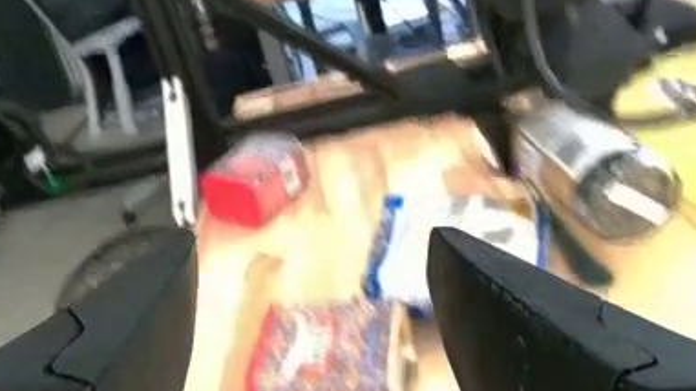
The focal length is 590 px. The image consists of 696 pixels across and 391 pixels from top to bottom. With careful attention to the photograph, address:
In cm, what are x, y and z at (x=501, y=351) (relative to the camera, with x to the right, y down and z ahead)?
(2.2, 2.3, 9.3)

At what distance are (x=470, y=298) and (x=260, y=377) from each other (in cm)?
24.0

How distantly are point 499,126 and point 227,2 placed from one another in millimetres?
295

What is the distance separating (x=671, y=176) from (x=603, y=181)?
3.8 centimetres

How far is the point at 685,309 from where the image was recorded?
0.36 m

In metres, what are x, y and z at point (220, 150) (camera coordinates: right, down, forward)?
(-0.142, -0.050, 0.646)

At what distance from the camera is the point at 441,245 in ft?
0.38

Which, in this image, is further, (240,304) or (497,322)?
(240,304)

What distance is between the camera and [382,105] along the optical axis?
641 millimetres

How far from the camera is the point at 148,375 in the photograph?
2.98 inches

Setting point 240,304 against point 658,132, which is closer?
point 240,304

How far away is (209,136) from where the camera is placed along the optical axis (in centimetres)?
63.3

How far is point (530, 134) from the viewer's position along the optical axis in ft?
1.35

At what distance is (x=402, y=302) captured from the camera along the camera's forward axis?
35.0 centimetres

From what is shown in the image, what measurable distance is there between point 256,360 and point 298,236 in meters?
0.18

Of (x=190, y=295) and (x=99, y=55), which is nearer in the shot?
(x=190, y=295)

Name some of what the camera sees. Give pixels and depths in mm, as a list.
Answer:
- silvery cylinder (596, 172): 363 mm

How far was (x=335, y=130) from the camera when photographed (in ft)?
2.12
